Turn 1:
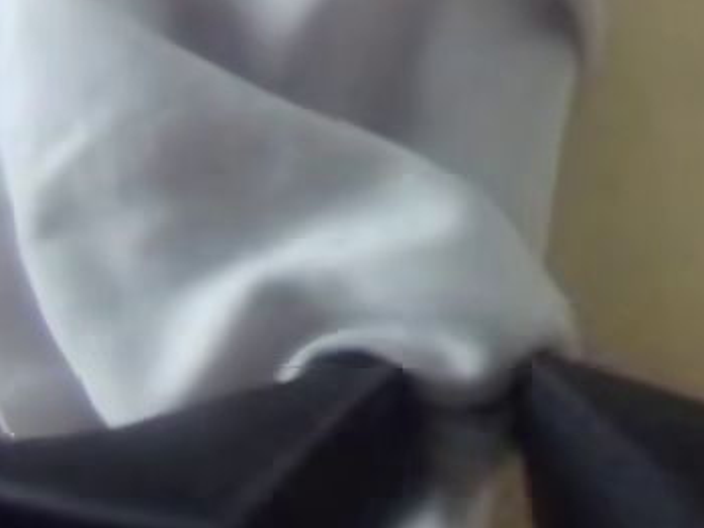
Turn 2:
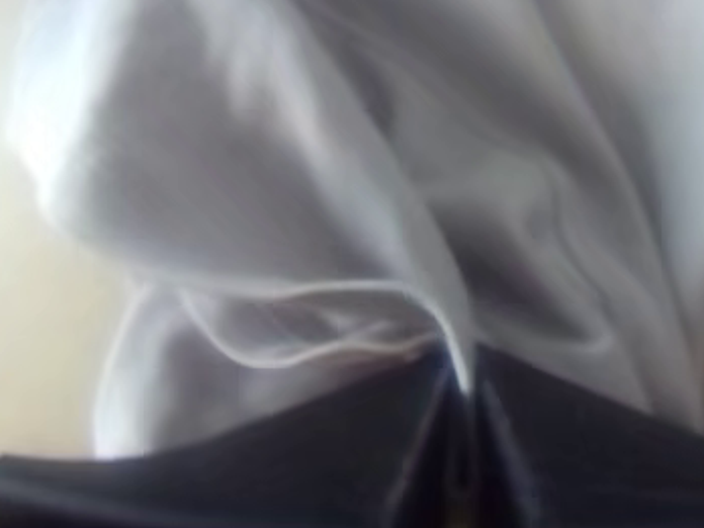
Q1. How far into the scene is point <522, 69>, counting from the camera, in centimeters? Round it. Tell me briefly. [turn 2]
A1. I'd say 13 cm.

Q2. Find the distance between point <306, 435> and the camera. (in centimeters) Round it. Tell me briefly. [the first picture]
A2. Roughly 7 cm from the viewpoint.

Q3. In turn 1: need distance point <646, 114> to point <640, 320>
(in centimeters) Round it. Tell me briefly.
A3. I get 5 cm.

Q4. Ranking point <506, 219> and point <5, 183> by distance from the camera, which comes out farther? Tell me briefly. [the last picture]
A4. My answer is point <5, 183>.

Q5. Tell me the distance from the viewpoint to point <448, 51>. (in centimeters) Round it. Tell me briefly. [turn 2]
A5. 14 cm.

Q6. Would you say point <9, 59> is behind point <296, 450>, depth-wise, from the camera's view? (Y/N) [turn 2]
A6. Y

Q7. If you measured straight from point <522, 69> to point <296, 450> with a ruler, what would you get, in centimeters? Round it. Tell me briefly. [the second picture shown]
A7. Roughly 10 cm in a straight line.

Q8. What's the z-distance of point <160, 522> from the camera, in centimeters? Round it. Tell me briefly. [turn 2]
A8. Somewhere near 4 cm.

